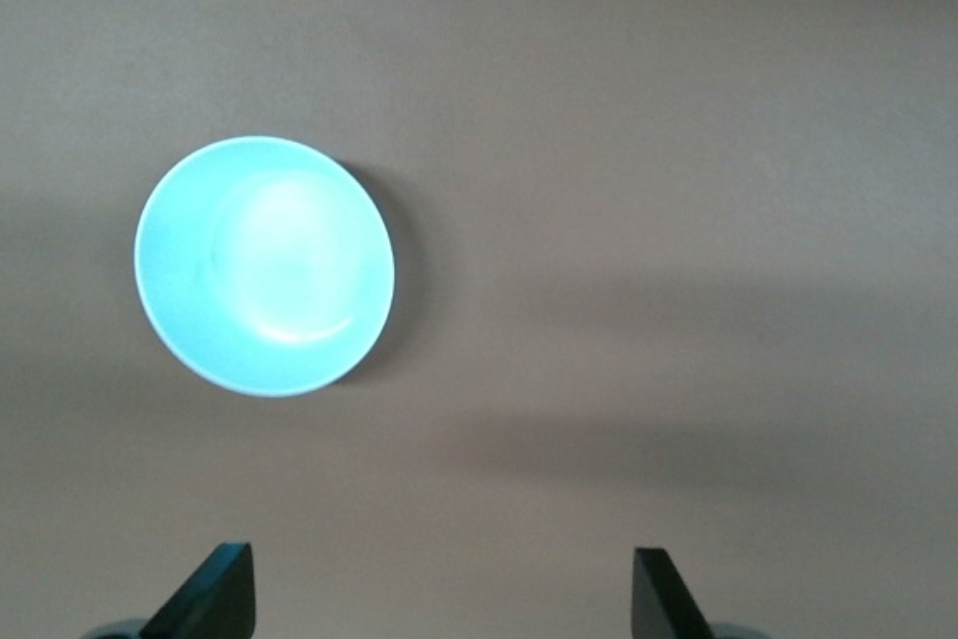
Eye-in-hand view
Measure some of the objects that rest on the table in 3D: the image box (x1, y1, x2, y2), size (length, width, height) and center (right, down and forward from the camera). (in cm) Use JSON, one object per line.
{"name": "light blue bowl", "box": [134, 136, 394, 397], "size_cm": [11.9, 11.3, 3.9], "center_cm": [-10.0, -2.6, 32.2]}

